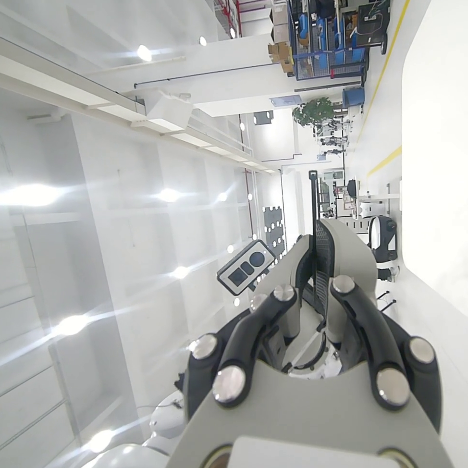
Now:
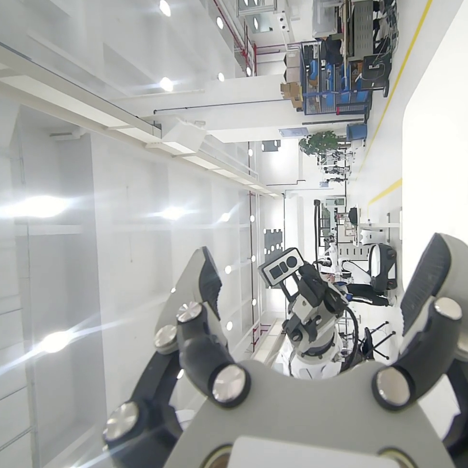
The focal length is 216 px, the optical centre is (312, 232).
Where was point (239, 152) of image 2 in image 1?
[230, 126]
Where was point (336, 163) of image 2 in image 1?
[332, 133]
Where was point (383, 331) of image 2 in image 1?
[384, 300]
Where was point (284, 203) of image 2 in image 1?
[281, 179]
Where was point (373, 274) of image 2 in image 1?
[373, 246]
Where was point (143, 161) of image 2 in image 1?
[131, 142]
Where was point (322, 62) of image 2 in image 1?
[313, 16]
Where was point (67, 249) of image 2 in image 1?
[67, 237]
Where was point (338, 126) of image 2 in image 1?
[333, 91]
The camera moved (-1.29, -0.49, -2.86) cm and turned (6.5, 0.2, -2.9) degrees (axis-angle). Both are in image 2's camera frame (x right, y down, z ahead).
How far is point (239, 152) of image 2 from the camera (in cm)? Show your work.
Match in image 1: (230, 126)
Lens distortion: small
With the camera's turn undone = (230, 126) rotated by (-6.5, -0.2, 2.9) degrees = (238, 151)
Disparity in x = 238 − 239 = -1 px, too small to triangulate
Depth ≈ 643.3 cm
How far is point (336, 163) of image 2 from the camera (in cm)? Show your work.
Match in image 1: (332, 133)
Lens distortion: small
With the camera's turn undone = (332, 133) rotated by (-6.5, -0.2, 2.9) degrees = (335, 162)
Disparity in x = 335 − 336 = -1 px, too small to triangulate
Depth ≈ 627.9 cm
